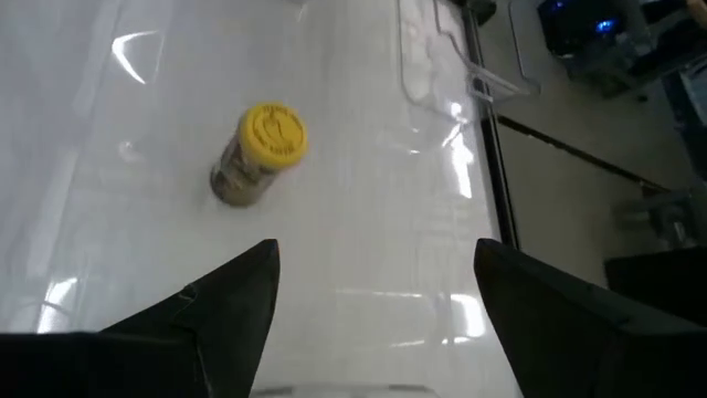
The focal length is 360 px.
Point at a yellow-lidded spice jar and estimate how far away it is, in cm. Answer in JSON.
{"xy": [266, 149], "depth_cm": 24.1}
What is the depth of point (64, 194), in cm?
26.5
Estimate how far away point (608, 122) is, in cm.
314.1
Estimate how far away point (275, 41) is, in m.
0.413
